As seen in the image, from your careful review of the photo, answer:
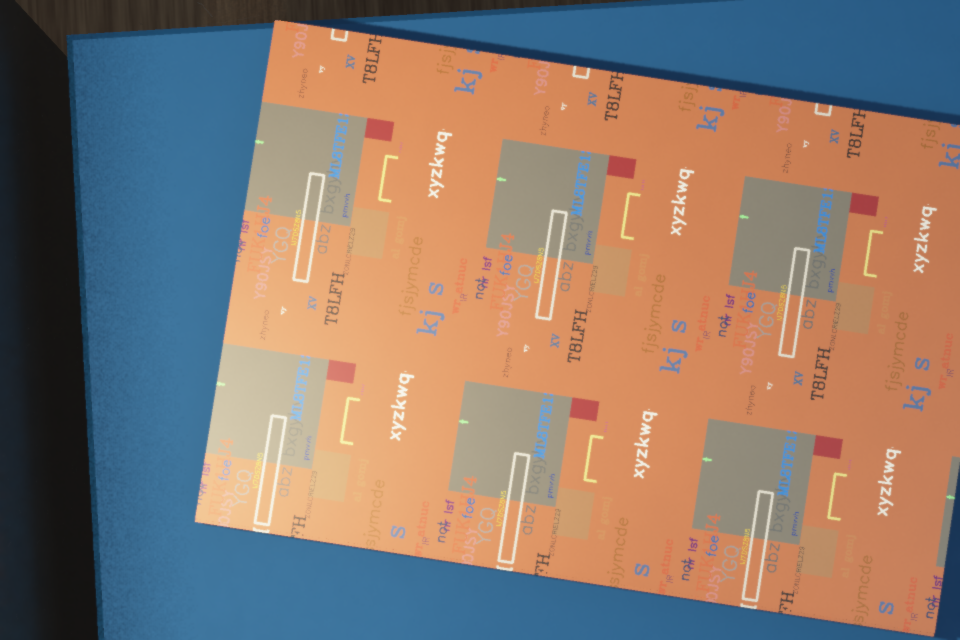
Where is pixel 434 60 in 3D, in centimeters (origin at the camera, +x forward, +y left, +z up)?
(95.0, 1.3, 7.6)

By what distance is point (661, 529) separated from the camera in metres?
0.94

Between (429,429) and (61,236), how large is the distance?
0.529ft

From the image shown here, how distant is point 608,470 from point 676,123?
104 mm

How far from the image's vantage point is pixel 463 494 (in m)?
0.94

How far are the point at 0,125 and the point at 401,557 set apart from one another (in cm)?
17.3

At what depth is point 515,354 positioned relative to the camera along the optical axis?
3.102 feet

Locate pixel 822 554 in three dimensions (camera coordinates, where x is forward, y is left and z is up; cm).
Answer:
(94.2, -10.0, -6.8)

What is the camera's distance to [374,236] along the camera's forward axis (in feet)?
3.11

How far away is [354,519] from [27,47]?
177 millimetres

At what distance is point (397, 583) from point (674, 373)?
0.337 ft

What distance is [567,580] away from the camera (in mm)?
954

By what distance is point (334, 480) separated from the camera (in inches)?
37.14

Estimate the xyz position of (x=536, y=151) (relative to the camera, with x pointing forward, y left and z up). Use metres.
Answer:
(0.949, -0.017, 0.049)

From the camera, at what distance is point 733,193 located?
0.95 m

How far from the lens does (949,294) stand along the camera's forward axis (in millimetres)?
946

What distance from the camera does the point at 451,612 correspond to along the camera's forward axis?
0.95 metres

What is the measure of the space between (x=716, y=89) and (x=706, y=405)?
0.305 feet
